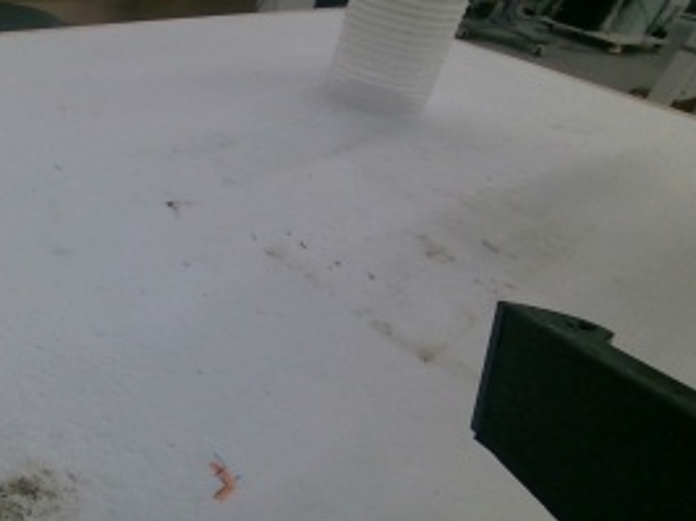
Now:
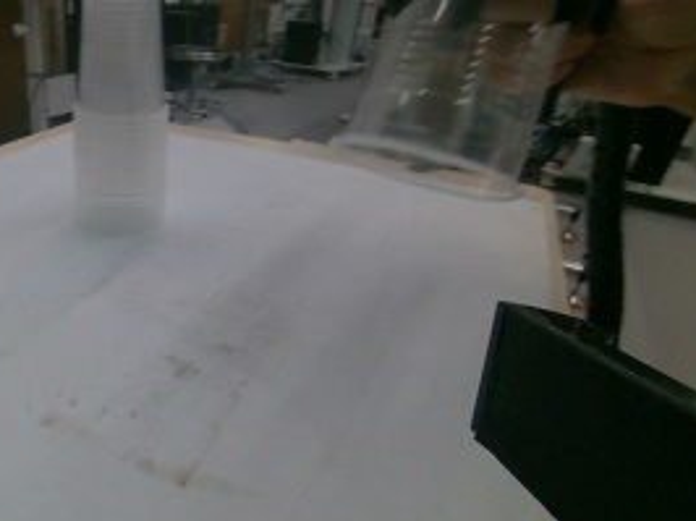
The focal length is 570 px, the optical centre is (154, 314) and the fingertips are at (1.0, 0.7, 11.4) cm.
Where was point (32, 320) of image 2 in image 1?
[265, 162]
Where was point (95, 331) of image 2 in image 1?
[334, 189]
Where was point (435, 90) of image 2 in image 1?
out of view
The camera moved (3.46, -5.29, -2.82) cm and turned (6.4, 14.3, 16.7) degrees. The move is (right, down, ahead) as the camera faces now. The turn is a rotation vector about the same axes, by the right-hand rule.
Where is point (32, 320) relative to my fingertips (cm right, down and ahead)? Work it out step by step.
In image 1: (265, 162)
Lens distortion: small
With the camera's turn undone = (265, 162) rotated by (-6.4, -14.3, -16.7) degrees = (85, 225)
Parallax in y = 225 - 320 = -95 px
Pixels from centre = 225 - 314 = -89 px
Depth = (focal length × move down - pixels from centre × move ahead) / parallax = (570 × (-5.29) - (-89) × (-2.82)) / (-95) = (-3015.3 - 250.98) / (-95) = -3266.28 / (-95) = 34.4 cm
Right of the camera = (x - centre x) × depth / focal length = (32 - 154) × 34.4 / 570 = -7.4 cm
Down from the camera = (y - centre y) × depth / focal length = (320 - 314) × 34.4 / 570 = 0.4 cm
Offset = (right, down, depth) - fingertips = (-7.4, 0.4, 34.4) - (1.0, 0.7, 11.4) = (-8.4, -0.3, 23.0) cm
If I closed now, would that point be between the fingertips? no
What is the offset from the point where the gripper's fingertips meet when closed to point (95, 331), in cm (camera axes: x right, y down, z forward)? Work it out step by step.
In image 1: (334, 189)
Lens distortion: small
With the camera's turn undone = (334, 189) rotated by (-6.4, -14.3, -16.7) degrees = (154, 234)
Parallax in y = 234 - 331 = -97 px
Pixels from centre = 234 - 314 = -80 px
Depth = (focal length × move down - pixels from centre × move ahead) / parallax = (570 × (-5.29) - (-80) × (-2.82)) / (-97) = (-3015.3 - 225.6) / (-97) = -3240.9 / (-97) = 33.4 cm
Right of the camera = (x - centre x) × depth / focal length = (95 - 154) × 33.4 / 570 = -3.5 cm
Down from the camera = (y - centre y) × depth / focal length = (331 - 314) × 33.4 / 570 = 1.0 cm
Offset = (right, down, depth) - fingertips = (-3.5, 1.0, 33.4) - (1.0, 0.7, 11.4) = (-4.5, 0.3, 22.0) cm
If I closed now, would that point be between the fingertips? no
